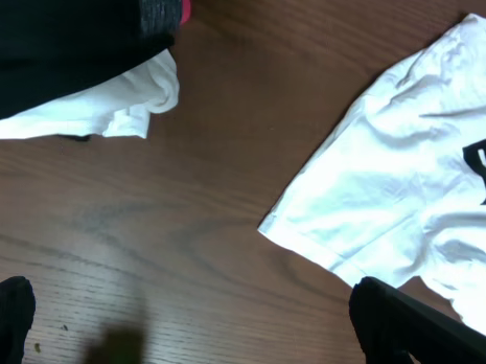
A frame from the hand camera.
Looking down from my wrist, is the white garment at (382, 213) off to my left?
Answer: no
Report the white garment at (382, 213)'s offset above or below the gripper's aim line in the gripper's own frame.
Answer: down by 13.9 centimetres
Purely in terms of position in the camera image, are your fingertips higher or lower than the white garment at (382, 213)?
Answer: lower
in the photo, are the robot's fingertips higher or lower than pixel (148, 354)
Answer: higher
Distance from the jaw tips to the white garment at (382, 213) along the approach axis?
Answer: ~26.2 centimetres
